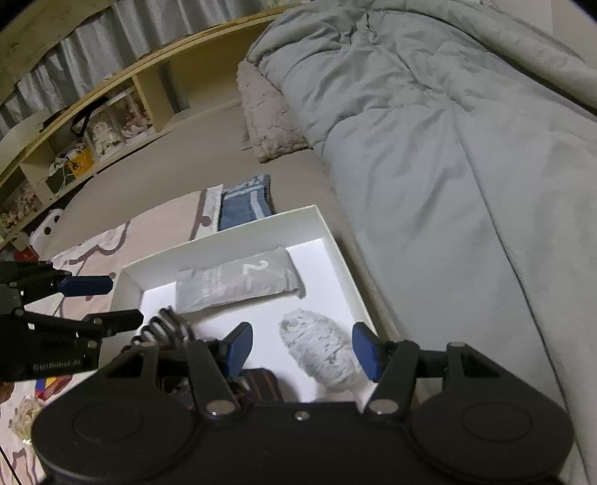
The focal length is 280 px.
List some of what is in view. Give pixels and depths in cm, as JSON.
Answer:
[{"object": "white box", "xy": [317, 264], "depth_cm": 31.6}, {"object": "fluffy rug", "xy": [265, 115], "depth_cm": 53.4}, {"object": "white yarn ball", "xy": [321, 347], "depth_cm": 20.9}]

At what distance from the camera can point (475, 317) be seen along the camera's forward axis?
0.162m

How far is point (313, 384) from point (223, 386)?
18.1 centimetres

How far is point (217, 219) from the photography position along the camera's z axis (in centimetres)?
39.9

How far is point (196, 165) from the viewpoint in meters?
0.613

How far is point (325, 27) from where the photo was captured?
0.409 metres

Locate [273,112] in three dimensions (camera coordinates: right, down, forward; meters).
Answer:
(-0.066, -0.309, 0.527)

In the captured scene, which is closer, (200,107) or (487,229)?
(487,229)

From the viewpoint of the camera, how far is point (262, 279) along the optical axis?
0.949 ft

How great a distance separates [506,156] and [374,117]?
0.662 feet

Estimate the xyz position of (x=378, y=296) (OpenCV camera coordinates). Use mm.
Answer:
(73, 37, 269)

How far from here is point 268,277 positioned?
11.43 inches

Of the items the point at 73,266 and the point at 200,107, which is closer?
the point at 73,266

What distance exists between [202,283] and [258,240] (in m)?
0.084

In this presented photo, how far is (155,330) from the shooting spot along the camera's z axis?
233 mm

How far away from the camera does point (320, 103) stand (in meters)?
0.386

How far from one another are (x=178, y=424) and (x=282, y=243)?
0.295 metres

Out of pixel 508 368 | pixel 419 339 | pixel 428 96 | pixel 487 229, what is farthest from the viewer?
pixel 428 96
